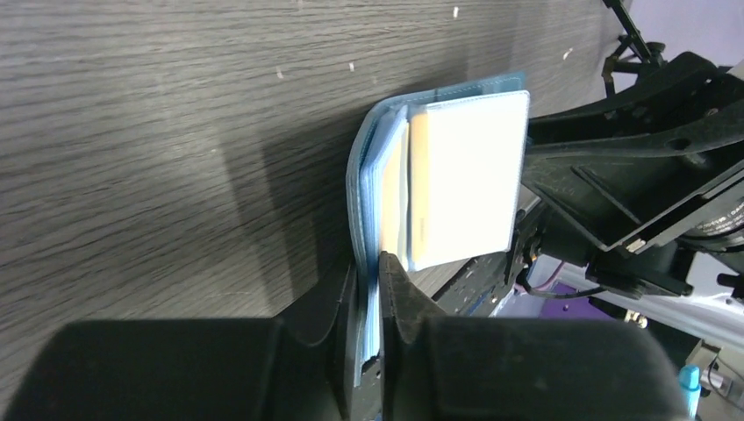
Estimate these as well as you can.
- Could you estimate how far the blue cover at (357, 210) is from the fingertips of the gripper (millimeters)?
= 31
